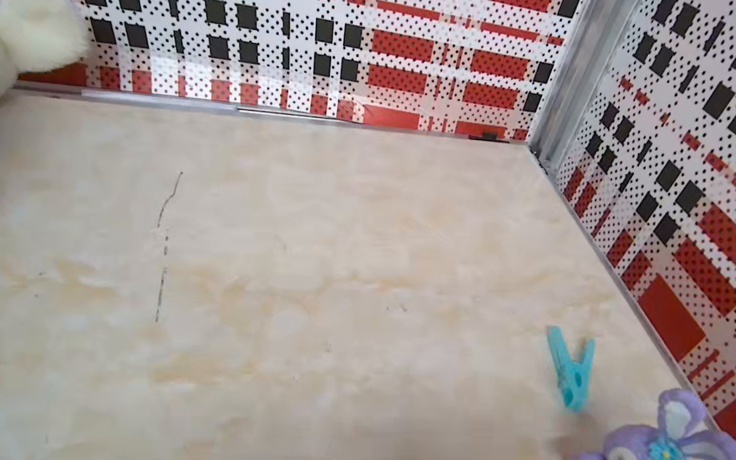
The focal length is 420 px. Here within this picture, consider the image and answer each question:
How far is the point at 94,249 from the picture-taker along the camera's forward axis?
30.1cm

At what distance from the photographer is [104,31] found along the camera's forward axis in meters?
0.466

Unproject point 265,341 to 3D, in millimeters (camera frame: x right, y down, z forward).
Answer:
(-63, 66, 266)

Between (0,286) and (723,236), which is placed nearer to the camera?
(0,286)

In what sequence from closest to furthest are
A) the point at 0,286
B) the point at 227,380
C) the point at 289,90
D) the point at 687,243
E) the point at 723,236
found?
the point at 227,380, the point at 0,286, the point at 723,236, the point at 687,243, the point at 289,90

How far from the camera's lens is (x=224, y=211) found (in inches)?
13.81

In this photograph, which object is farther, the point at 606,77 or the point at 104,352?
the point at 606,77

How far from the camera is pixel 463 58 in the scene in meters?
0.497

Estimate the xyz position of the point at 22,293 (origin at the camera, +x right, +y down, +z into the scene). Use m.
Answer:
(-0.206, 0.037, 0.266)

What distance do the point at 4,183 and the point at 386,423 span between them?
32.6 centimetres

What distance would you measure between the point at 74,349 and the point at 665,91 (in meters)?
0.488

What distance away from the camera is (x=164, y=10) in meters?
0.460

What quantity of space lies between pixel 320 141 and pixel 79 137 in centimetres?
21.2

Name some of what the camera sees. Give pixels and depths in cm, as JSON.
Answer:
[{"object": "purple toy", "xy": [637, 448], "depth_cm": 18.3}]

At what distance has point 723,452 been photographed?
15.5 centimetres

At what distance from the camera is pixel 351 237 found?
353mm

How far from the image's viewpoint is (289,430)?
0.740 feet

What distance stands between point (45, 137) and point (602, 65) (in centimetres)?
53.7
